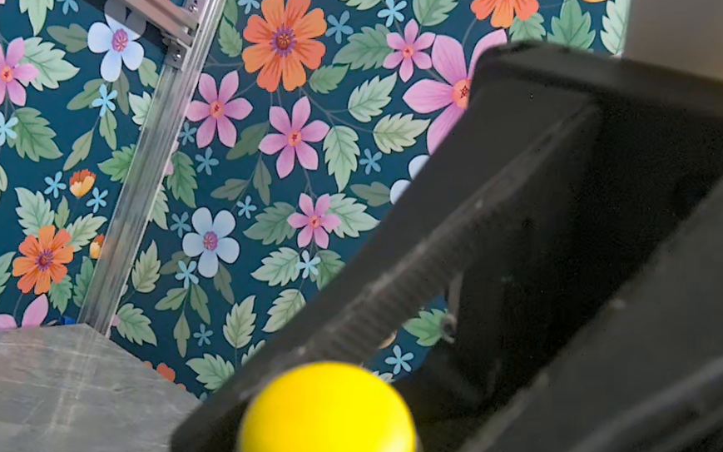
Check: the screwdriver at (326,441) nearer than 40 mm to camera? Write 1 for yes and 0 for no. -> 0
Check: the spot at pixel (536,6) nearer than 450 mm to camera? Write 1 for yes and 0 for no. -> 0
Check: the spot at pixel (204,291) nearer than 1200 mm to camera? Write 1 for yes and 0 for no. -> 1
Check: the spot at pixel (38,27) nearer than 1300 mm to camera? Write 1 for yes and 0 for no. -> 1
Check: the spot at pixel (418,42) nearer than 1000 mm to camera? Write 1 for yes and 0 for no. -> 1
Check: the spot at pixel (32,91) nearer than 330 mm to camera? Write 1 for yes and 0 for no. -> 0
